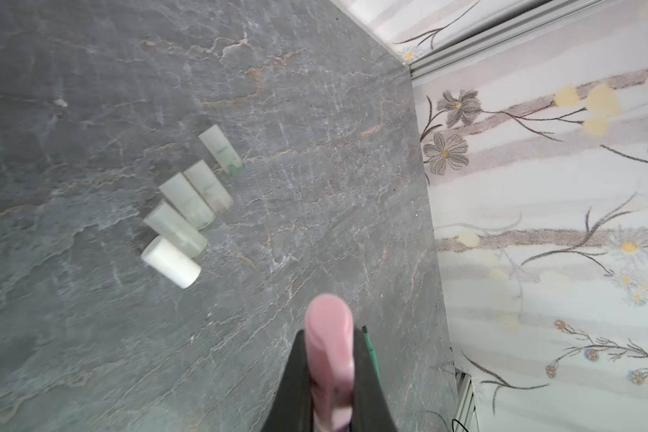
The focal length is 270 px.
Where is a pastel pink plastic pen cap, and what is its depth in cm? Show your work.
Pixel: (329, 315)
Endpoints: (307, 363), (353, 362)
Size in pixels = √((353 − 307)² + (363 − 362)²) = 46 px
Real size ≈ 1.2 cm
Distance = focal length × real size / size in pixels = 270 × 1.2 / 46 = 7.0 cm
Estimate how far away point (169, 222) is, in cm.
16.2
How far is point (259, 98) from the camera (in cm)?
24.7
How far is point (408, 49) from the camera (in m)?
0.623
